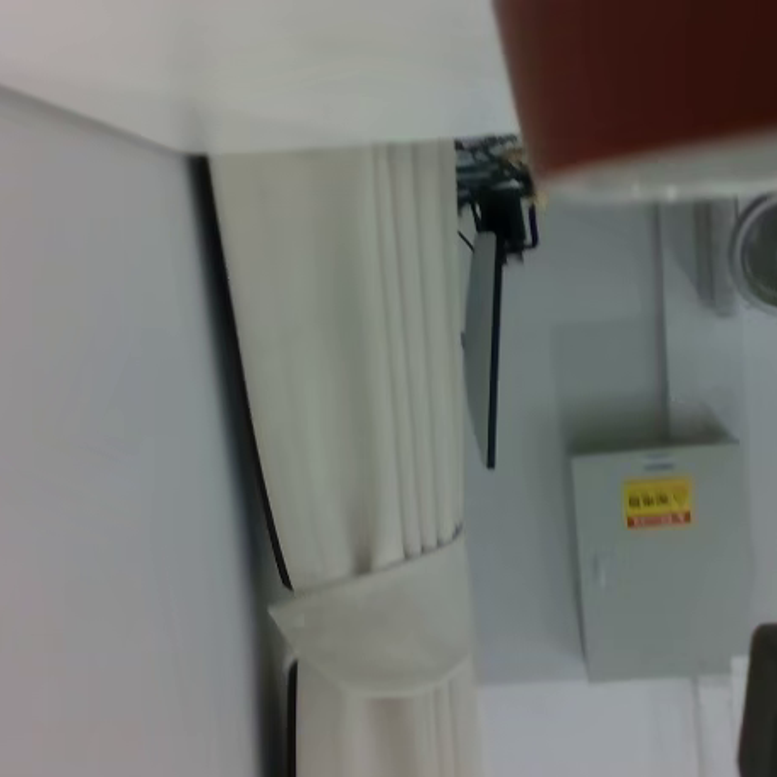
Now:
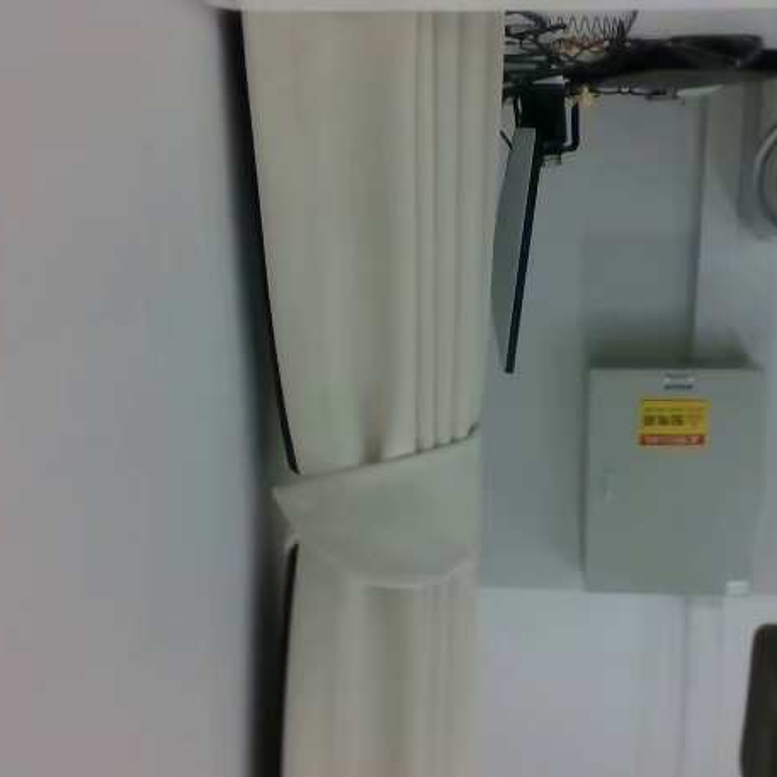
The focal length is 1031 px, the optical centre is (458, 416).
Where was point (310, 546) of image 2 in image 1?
[308, 662]
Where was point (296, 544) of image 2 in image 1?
[295, 663]
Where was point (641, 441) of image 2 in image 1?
[629, 523]
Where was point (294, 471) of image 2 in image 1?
[288, 588]
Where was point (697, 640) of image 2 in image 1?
[706, 721]
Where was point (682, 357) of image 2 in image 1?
[660, 437]
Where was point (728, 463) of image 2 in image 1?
[717, 538]
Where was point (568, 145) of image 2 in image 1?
[528, 243]
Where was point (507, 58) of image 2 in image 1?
[461, 171]
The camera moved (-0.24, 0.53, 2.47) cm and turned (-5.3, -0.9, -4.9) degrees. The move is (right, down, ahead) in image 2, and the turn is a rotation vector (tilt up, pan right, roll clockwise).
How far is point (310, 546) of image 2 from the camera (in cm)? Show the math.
Same point in image 1: (308, 662)
Lens distortion: small
With the camera's turn undone = (308, 662) rotated by (5.3, 0.9, 4.9) degrees = (311, 550)
Disparity in y = 550 - 546 = 4 px, too small to triangulate
Estimated depth: about 76.4 cm
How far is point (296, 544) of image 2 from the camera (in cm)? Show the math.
Same point in image 1: (295, 663)
Lens distortion: small
With the camera's turn undone = (295, 663) rotated by (5.3, 0.9, 4.9) degrees = (298, 550)
Disparity in y = 550 - 544 = 6 px, too small to triangulate
Estimated depth: about 77.5 cm
